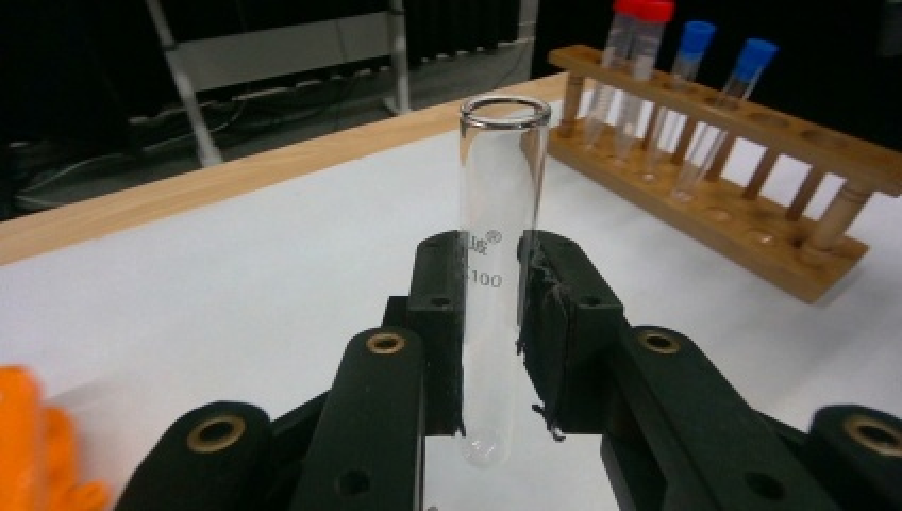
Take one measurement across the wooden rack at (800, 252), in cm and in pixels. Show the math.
Actual size ~ 21.4 cm
Edge pixels: (559, 126), (847, 225)
Size in the image = sqrt((847 - 559)**2 + (225 - 126)**2) = 305 px
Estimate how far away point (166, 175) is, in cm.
155.4
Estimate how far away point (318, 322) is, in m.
0.263
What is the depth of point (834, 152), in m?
0.244
